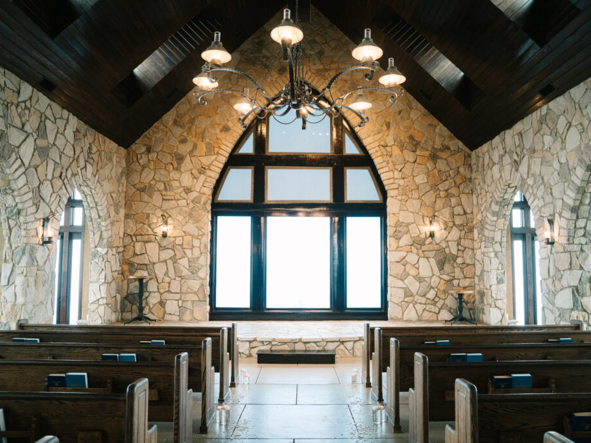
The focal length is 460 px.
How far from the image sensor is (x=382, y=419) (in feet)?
13.1

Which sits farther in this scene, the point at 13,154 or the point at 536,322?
the point at 536,322

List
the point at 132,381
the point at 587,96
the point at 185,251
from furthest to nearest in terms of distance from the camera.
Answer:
the point at 185,251, the point at 587,96, the point at 132,381

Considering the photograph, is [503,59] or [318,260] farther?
[318,260]

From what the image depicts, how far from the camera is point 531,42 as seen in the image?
505cm

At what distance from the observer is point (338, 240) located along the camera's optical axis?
28.0 feet

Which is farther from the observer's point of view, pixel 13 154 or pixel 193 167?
pixel 193 167

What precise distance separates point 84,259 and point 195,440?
6.74 meters

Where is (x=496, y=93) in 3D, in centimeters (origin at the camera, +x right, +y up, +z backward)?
(273, 174, -618)

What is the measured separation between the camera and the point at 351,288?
27.8ft

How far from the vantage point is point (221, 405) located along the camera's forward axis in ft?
14.3

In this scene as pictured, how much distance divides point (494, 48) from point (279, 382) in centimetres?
477

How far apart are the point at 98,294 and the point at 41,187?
235 cm

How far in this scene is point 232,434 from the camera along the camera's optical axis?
369 centimetres

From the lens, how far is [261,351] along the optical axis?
6408mm

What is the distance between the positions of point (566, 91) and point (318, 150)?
429 centimetres

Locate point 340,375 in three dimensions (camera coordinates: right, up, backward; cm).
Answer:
(55, -187, -557)

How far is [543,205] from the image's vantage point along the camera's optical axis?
19.5 ft

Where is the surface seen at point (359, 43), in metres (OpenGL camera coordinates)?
(1.13, 3.15, -8.09)

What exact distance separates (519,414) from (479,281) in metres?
6.05

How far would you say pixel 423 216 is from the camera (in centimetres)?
809

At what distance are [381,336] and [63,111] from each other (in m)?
4.99

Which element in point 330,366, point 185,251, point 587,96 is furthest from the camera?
point 185,251
